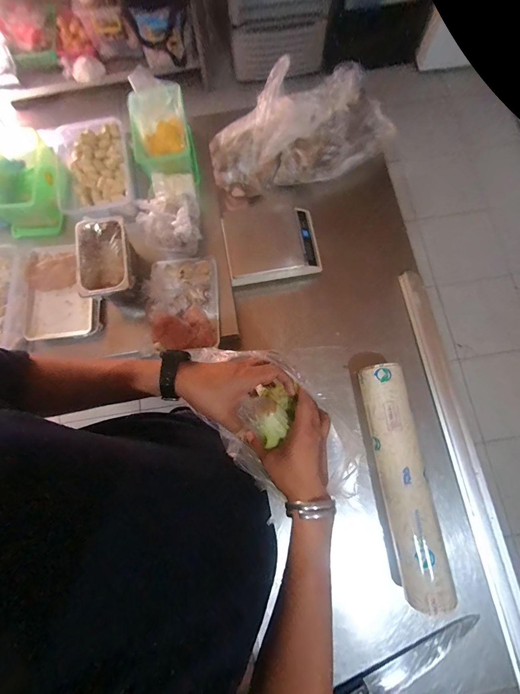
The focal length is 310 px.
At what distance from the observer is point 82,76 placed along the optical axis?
1.695 metres

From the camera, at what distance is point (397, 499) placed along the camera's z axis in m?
0.609

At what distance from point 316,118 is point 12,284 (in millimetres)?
810

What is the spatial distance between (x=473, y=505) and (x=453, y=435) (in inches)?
5.93

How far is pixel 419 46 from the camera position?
5.499 ft

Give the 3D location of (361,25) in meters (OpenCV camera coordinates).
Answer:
(0.541, -1.710, 1.640)

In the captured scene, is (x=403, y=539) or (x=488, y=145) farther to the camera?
(x=488, y=145)

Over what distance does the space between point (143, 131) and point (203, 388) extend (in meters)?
0.718

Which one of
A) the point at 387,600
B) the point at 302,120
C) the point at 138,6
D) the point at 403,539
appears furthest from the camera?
the point at 138,6

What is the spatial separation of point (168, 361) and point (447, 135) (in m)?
2.353

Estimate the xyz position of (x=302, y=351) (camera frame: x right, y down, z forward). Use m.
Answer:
(0.108, 0.011, 0.783)

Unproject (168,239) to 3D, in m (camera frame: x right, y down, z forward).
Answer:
(-0.199, -0.234, 0.672)

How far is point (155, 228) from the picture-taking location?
2.268ft

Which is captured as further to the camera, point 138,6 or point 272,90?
point 138,6

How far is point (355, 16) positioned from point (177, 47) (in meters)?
0.951

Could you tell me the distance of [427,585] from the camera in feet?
1.855

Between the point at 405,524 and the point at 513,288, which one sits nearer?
the point at 405,524

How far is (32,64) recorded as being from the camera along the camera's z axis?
159.1 cm

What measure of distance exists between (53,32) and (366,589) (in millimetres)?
2811

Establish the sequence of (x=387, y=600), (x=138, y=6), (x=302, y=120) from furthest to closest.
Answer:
(x=138, y=6), (x=302, y=120), (x=387, y=600)

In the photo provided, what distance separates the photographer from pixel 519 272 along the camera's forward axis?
1.707m

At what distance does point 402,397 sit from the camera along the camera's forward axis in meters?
0.649

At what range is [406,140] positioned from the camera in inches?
79.08
